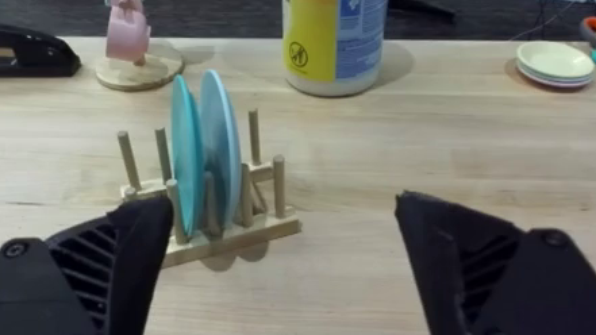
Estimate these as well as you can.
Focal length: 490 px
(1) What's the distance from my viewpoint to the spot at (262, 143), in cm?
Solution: 46.9 cm, roughly.
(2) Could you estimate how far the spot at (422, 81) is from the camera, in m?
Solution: Around 0.558 m.
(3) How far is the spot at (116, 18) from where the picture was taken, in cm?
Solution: The depth is 49.1 cm.
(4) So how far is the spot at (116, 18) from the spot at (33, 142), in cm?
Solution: Approximately 14.8 cm.
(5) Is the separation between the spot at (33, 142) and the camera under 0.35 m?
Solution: No
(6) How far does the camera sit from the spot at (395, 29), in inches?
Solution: Estimated at 100.6 in.
